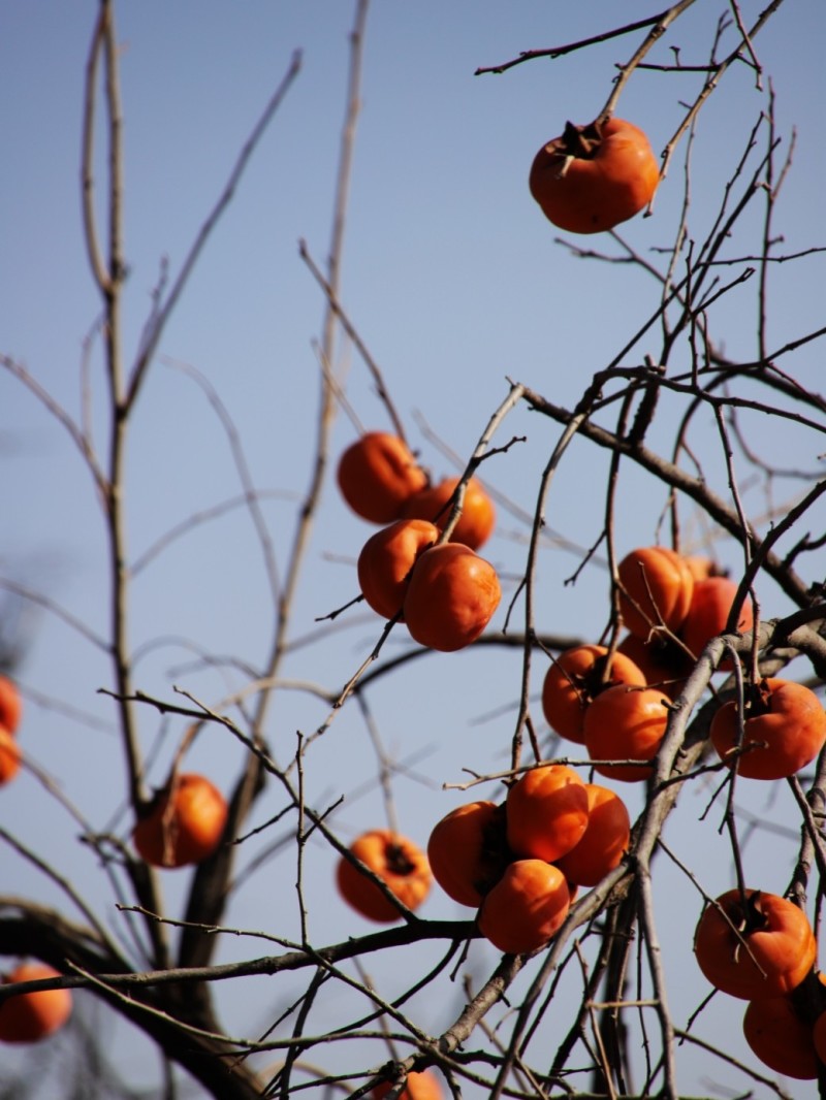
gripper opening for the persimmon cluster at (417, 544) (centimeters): 8.5
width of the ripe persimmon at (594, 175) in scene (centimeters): 7.4
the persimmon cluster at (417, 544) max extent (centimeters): 13.3
